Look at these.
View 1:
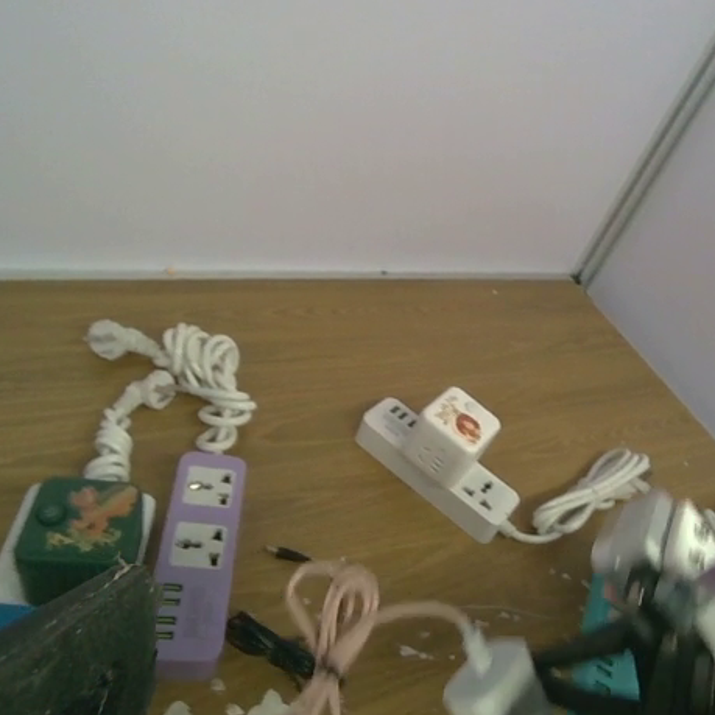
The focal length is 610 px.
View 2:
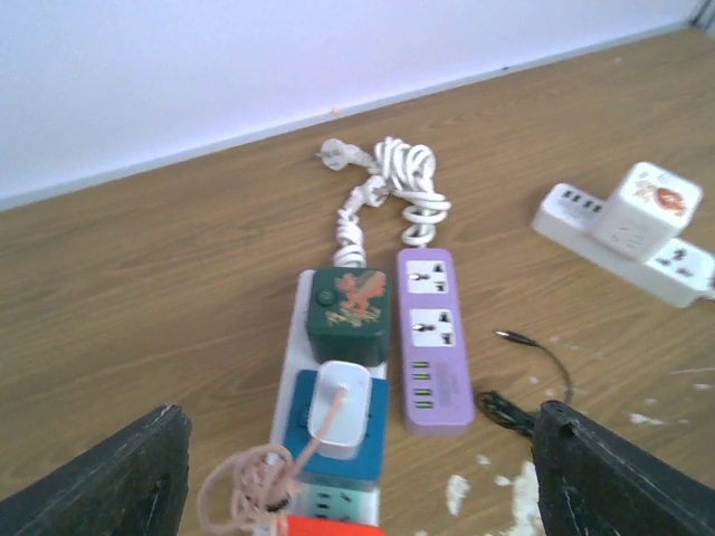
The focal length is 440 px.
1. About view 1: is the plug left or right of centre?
right
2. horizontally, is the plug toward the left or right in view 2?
right
